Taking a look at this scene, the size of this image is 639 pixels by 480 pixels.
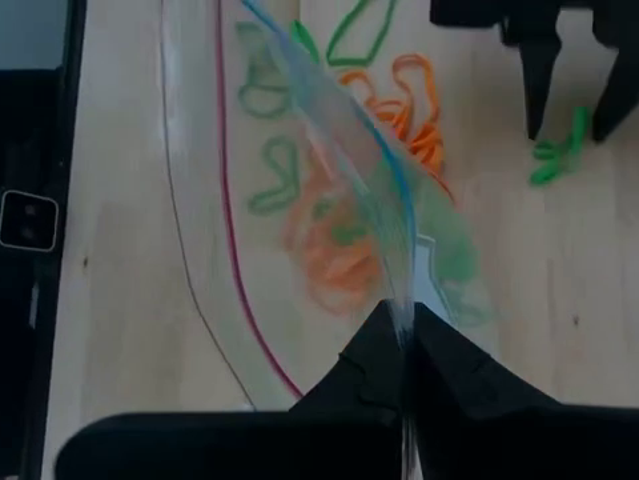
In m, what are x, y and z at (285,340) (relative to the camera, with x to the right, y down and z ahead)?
(-0.023, 0.071, 0.309)

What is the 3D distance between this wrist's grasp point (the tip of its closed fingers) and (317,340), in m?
0.202

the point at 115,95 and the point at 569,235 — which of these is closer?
the point at 569,235

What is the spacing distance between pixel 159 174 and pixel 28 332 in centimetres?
17.2

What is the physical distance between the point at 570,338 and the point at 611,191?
0.317 feet

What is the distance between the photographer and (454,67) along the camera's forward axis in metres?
0.298

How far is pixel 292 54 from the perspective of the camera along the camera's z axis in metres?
0.336

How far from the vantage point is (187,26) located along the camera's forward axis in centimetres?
36.9

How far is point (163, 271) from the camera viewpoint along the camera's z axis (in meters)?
0.345

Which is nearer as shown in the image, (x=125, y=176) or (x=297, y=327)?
(x=297, y=327)

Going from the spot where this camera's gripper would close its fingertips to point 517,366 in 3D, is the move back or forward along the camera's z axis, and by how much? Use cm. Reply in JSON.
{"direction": "forward", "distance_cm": 15.4}

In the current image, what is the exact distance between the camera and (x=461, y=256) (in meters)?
0.280

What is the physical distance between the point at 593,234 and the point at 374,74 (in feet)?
0.610

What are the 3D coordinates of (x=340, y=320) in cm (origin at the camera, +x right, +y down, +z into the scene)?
(1.5, 5.6, 29.9)

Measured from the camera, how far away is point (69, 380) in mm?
358

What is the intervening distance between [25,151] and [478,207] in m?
0.357

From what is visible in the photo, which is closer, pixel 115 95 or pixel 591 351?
pixel 591 351

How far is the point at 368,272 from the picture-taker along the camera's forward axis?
29.6cm

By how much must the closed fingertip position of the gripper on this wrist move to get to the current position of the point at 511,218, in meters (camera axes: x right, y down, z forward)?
(0.107, -0.034, 0.166)

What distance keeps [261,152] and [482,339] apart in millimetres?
208

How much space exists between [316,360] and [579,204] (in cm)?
20.3

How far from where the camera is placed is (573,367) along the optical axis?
252mm

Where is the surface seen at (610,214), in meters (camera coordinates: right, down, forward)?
(0.184, -0.016, 0.256)

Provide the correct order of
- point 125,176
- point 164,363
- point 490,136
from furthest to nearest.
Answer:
1. point 125,176
2. point 164,363
3. point 490,136

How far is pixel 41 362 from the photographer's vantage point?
368 mm

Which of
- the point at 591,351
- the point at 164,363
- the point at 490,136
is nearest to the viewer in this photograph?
the point at 591,351

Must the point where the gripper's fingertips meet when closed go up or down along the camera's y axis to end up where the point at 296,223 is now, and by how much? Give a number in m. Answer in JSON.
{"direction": "up", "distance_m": 0.031}
